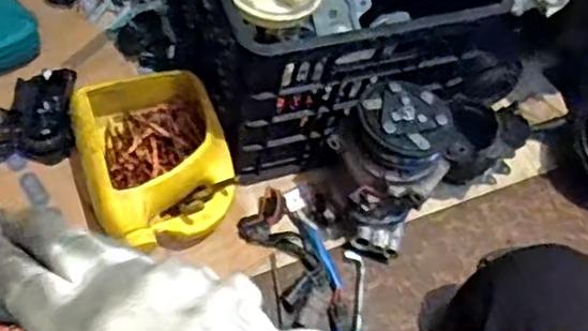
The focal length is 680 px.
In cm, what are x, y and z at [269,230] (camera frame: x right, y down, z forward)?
(-3.3, 8.6, 90.3)

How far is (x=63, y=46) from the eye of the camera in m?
1.010

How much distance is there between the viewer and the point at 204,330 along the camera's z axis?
10.79 inches

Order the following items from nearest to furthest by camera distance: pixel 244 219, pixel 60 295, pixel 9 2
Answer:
pixel 60 295 < pixel 244 219 < pixel 9 2

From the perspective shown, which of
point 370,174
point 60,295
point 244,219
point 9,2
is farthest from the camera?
point 9,2

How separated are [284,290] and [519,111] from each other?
0.477 m

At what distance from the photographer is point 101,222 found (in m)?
0.820

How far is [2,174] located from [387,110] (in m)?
0.518

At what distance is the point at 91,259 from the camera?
295 mm

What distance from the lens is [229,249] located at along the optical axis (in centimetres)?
89.5

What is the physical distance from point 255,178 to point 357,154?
0.637ft

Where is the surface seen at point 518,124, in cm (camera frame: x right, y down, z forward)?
(34.1, -6.3, 105.4)

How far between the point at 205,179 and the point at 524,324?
511 millimetres

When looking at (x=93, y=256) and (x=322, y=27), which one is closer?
(x=93, y=256)

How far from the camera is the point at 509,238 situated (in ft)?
3.257

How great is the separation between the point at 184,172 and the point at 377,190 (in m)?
0.236

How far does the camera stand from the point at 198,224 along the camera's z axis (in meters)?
0.835

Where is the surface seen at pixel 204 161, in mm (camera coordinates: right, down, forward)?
(-113, -5, 843)

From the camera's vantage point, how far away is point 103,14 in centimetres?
110.3

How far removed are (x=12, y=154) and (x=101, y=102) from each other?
14.4cm

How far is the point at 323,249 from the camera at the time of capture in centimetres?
90.5

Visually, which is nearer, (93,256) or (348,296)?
(93,256)

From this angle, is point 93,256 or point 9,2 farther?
point 9,2
